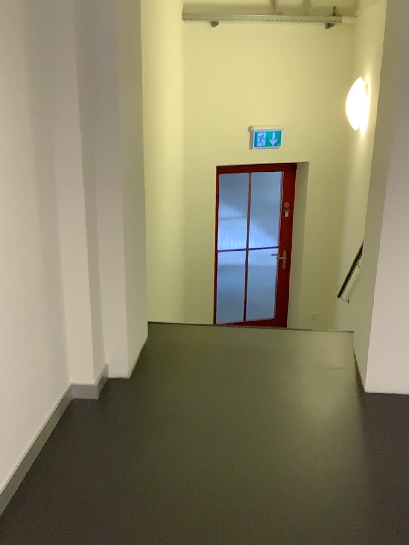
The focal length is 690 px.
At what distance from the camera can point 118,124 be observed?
10.9 ft

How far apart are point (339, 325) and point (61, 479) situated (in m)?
2.38

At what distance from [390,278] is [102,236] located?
141cm

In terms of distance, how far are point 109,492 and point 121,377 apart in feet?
3.32

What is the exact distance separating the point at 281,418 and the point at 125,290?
1.04m

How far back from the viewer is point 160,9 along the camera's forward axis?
510 cm

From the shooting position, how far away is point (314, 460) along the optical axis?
9.37 feet

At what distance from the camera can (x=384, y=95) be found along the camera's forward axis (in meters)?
3.10

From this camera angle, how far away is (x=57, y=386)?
10.5 feet

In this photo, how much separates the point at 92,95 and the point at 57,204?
1.75 feet

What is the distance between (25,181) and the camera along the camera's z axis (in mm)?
2742

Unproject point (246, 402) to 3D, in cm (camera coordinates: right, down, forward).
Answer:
(21, 64, 334)

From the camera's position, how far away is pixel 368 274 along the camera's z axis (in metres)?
3.32

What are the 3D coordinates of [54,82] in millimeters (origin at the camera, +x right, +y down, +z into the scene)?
(-627, -792, 2904)

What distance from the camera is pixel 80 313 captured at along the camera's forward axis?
3373 mm

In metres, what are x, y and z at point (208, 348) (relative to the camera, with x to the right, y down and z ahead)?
(0.02, 0.44, 3.98)

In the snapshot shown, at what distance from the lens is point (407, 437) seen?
9.98 ft
